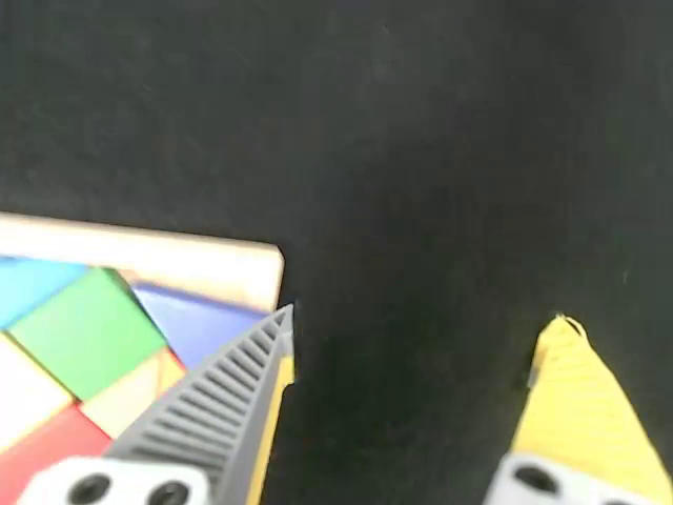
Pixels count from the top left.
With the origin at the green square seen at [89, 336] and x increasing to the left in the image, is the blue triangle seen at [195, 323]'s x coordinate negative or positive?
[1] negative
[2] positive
[1] negative

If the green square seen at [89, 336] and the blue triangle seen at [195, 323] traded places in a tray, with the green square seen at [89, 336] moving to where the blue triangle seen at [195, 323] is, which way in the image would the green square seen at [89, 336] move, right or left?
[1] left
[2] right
[2] right

